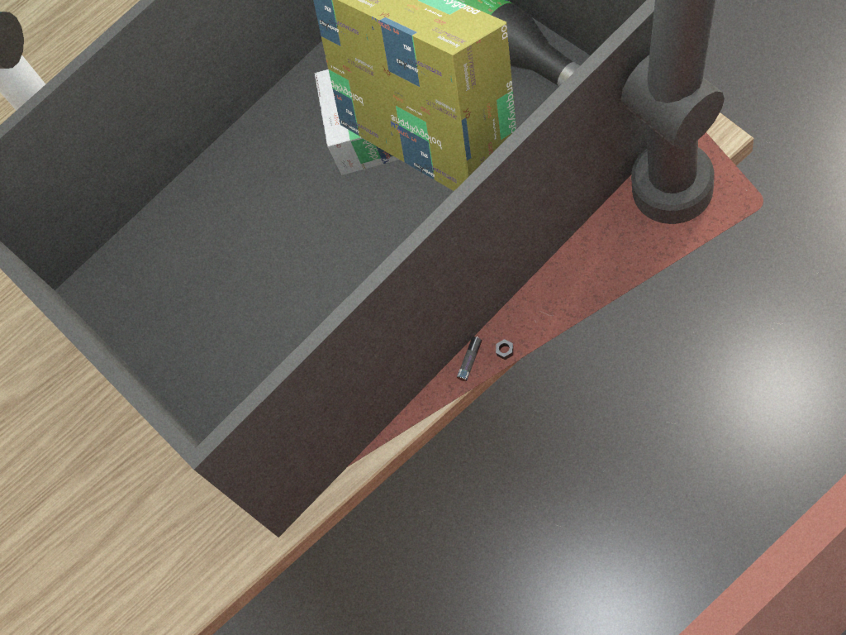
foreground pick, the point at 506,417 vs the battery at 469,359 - the battery at 469,359
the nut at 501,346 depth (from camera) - 114 centimetres
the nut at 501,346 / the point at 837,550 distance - 48 centimetres
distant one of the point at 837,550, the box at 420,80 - the box at 420,80
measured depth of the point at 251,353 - 120 centimetres
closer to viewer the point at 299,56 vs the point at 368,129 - the point at 368,129
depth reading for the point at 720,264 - 213 centimetres
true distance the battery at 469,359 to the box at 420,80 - 27 centimetres
